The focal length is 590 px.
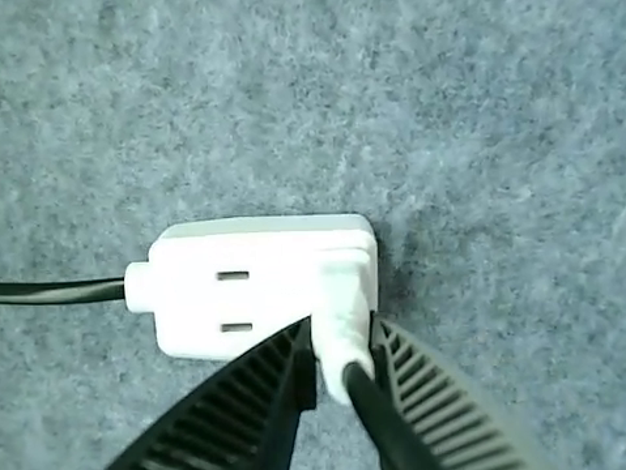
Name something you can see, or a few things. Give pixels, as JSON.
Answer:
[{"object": "white oblong outlet block", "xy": [251, 274]}, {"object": "black cord", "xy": [387, 423]}]

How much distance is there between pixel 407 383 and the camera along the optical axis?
10.4cm

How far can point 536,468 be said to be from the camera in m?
0.080

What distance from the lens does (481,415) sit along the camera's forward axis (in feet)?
0.301

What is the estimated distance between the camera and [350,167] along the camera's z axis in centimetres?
12.0

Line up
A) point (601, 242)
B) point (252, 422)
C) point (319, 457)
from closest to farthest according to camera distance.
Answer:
point (252, 422) → point (601, 242) → point (319, 457)

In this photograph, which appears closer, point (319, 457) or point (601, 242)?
point (601, 242)

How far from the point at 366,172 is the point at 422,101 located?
0.71 inches

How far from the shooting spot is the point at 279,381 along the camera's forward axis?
108 millimetres

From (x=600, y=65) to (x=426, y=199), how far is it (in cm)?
4.0

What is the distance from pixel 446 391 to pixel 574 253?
0.144ft

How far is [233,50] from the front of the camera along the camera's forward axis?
116 millimetres

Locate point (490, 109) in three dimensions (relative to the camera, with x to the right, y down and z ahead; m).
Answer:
(0.034, -0.024, 0.112)

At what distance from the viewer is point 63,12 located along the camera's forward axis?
11.9cm

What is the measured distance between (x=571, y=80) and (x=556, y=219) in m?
0.028

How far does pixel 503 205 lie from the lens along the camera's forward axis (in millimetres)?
118

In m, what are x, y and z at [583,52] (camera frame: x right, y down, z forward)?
(0.049, -0.033, 0.106)

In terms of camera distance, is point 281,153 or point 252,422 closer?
point 252,422
